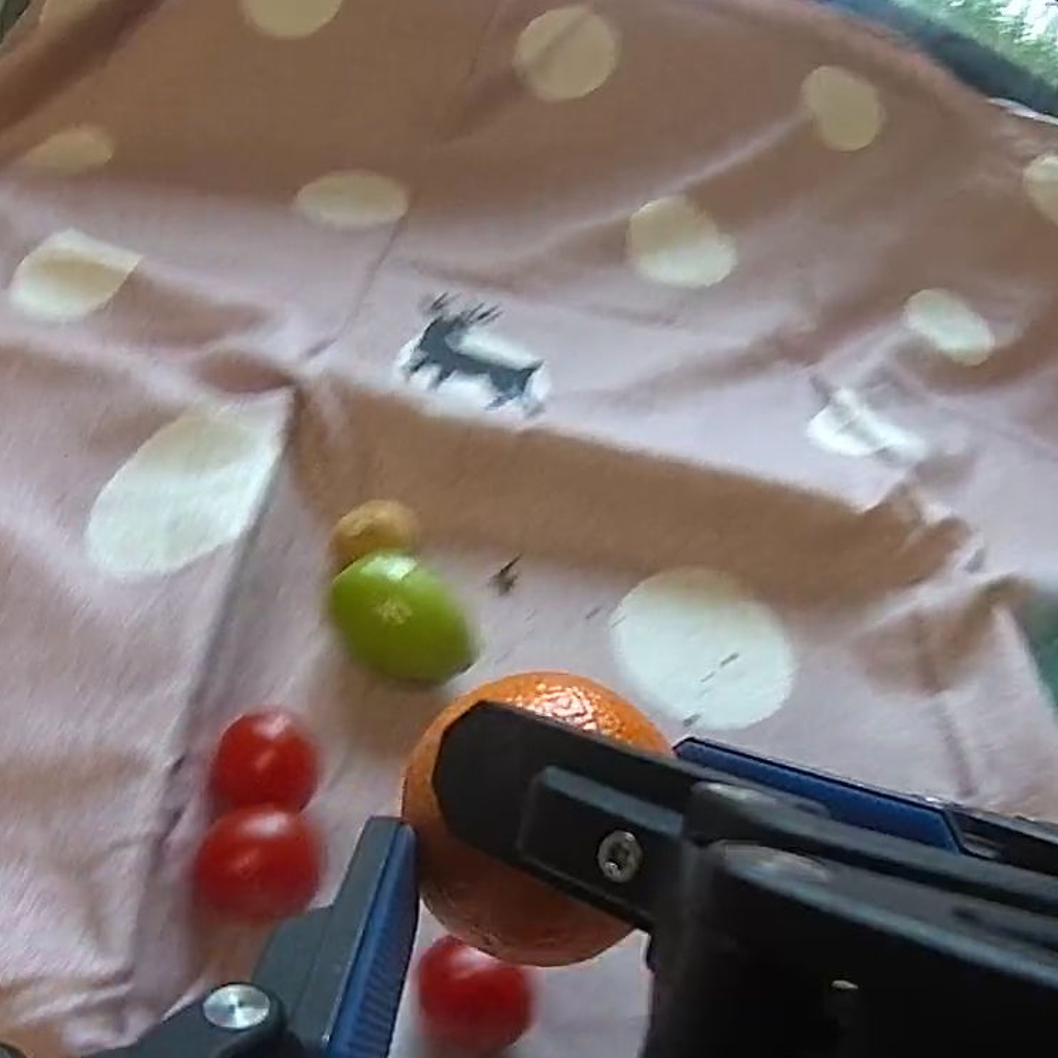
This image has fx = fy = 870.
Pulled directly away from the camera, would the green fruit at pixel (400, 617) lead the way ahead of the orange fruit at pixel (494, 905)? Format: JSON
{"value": "yes"}

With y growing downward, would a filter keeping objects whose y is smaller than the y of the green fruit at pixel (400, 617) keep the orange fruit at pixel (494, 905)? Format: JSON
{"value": "no"}

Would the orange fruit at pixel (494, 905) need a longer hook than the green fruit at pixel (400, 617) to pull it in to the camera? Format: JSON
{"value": "no"}

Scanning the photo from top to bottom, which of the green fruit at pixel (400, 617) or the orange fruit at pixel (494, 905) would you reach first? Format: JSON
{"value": "the green fruit"}

